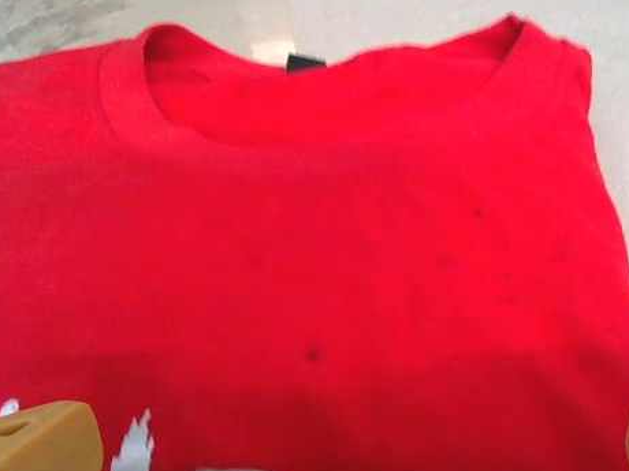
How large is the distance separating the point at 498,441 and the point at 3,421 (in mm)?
96

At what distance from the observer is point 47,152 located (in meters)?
0.19

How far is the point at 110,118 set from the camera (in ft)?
0.63

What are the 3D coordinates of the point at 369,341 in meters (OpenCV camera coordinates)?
(0.013, 0.026, 0.128)

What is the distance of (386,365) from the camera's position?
4.88 inches

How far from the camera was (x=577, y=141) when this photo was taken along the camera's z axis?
15.9 cm

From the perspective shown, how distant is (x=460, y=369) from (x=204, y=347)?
6.2 cm

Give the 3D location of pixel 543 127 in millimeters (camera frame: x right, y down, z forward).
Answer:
(71, -34, 160)

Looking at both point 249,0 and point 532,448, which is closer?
point 532,448

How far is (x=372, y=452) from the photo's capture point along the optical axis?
120 mm

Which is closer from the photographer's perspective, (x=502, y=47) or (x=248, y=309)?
(x=248, y=309)

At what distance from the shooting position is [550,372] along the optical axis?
4.62 inches

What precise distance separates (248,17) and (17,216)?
0.18 m

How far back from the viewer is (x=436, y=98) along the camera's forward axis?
7.07 inches

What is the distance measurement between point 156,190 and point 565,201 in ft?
0.40

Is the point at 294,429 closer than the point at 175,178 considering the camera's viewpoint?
Yes

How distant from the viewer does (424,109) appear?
176mm
